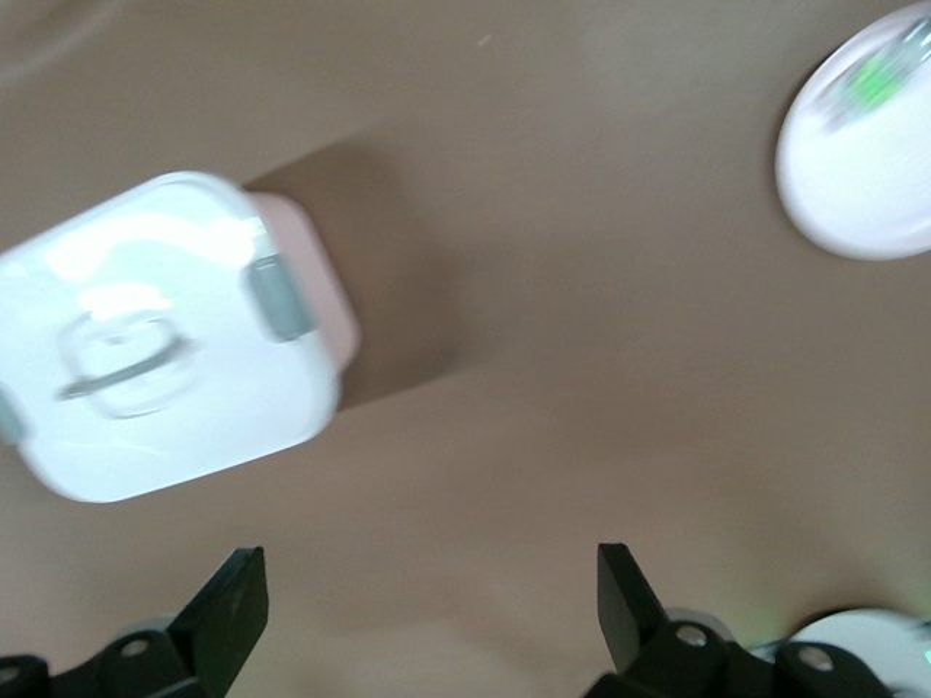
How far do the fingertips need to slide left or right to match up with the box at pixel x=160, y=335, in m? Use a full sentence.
In the left-right direction, the box at pixel x=160, y=335 is displaced from the claw by 0.249 meters left.
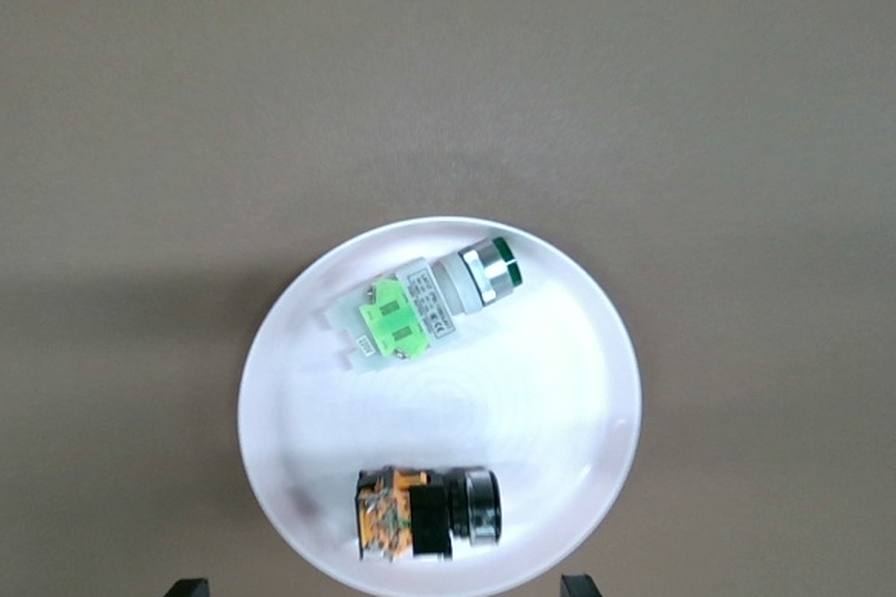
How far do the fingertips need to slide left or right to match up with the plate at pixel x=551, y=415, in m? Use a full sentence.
In the left-right direction, the plate at pixel x=551, y=415 is displaced from the claw by 0.075 meters right.
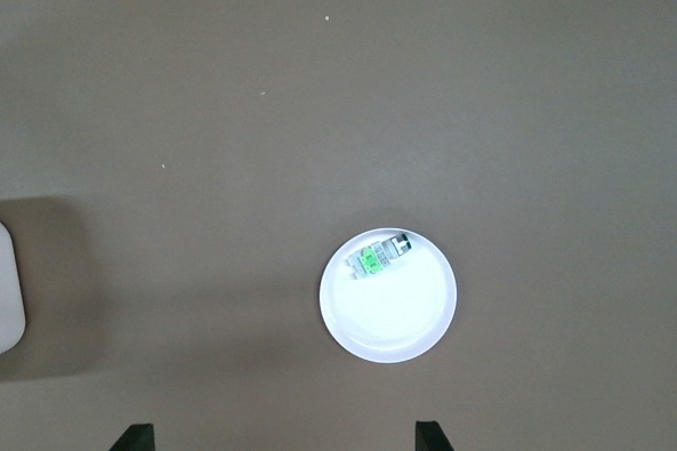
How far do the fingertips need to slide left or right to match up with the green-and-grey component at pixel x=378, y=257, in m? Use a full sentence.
In the left-right direction, the green-and-grey component at pixel x=378, y=257 is displaced from the claw by 0.099 meters right.
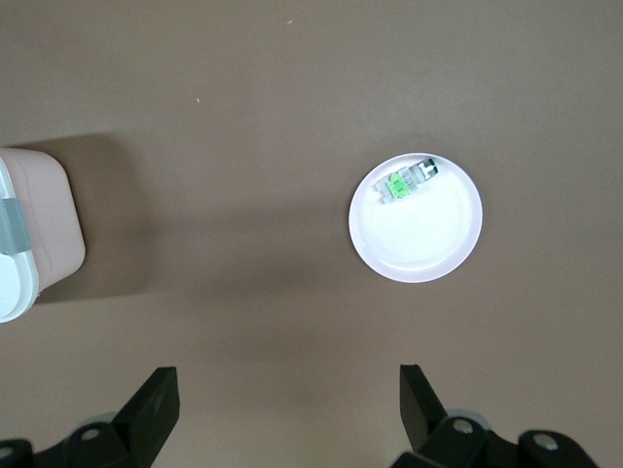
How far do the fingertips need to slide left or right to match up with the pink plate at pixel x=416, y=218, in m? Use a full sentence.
In the left-right direction, the pink plate at pixel x=416, y=218 is displaced from the claw by 0.162 meters right.
